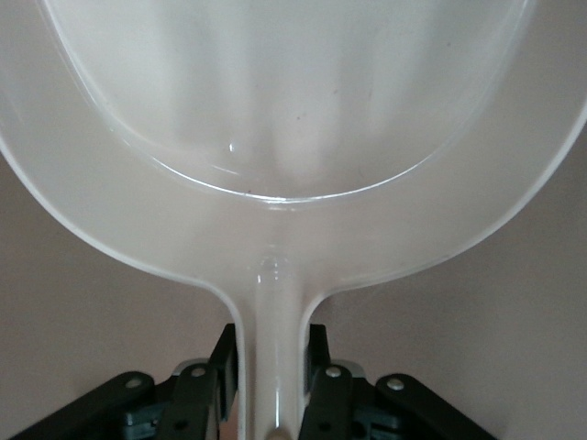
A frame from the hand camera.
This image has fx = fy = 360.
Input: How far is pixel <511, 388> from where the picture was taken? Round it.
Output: 0.25 meters, roughly.
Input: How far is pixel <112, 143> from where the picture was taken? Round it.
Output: 0.16 meters, roughly.
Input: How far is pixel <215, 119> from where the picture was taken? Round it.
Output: 0.17 meters, roughly.
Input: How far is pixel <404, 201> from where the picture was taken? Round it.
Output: 0.16 meters, roughly.
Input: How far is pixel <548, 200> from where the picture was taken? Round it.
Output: 0.19 meters, roughly.
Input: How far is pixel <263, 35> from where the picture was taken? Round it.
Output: 0.15 meters, roughly.
